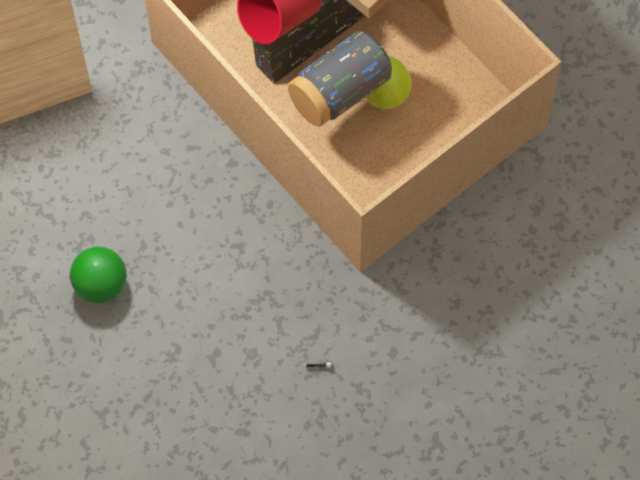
[request] What depth would a depth sensor at the camera report for the ball near 98,274?
1) 15 ft 2) 5 ft 3) 8 ft
[reply] 3
[request] Measure how far the ball near 98,274 and the spot at 634,338 are from each other.
1) 2 ft 2) 1 ft
[reply] 1
[request] Tell me the distance from the viewpoint to the jar near 340,79.
1) 6 ft 2) 8 ft 3) 12 ft
[reply] 2
[request] For this image, determine the depth of the spot at 402,196.
1) 14 ft 2) 8 ft
[reply] 2
